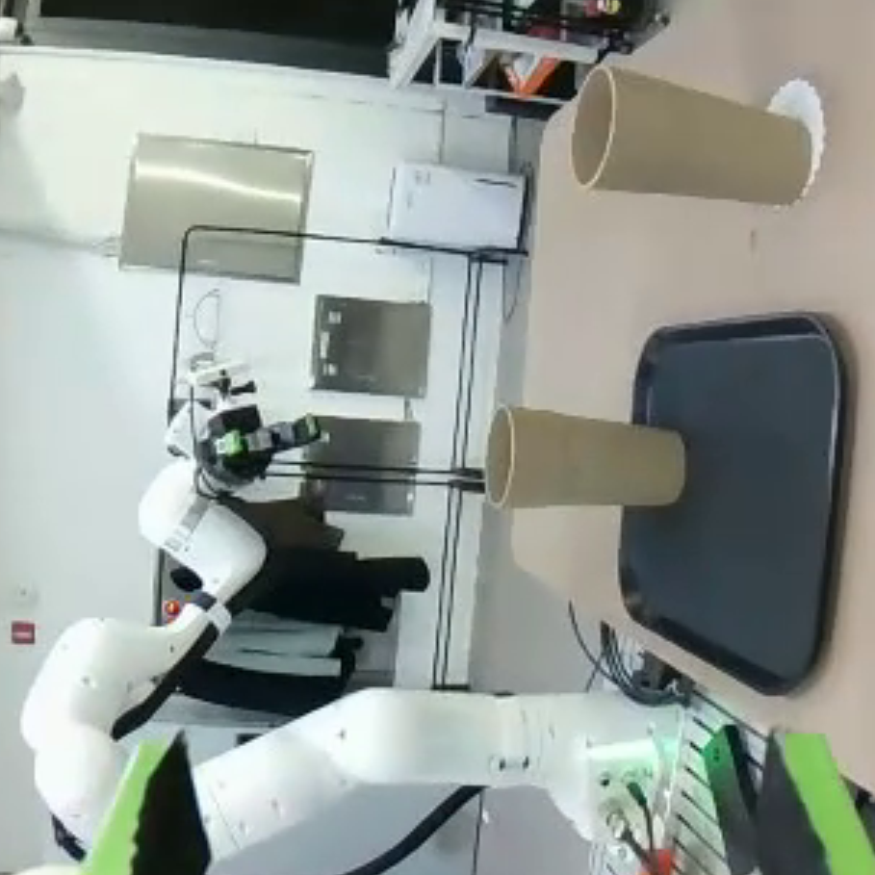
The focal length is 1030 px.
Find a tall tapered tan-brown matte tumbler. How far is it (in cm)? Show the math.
Location: (547, 460)
Endpoints: (489, 459), (682, 459)
Apparent span = 682 - 489 = 193 px
True span ≈ 16.6 cm
Distance = focal length · true span / apparent span = 1030 · 16.6 / 193 = 88.6 cm
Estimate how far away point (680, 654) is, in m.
0.845
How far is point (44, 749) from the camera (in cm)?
109.3
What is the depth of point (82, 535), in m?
4.629
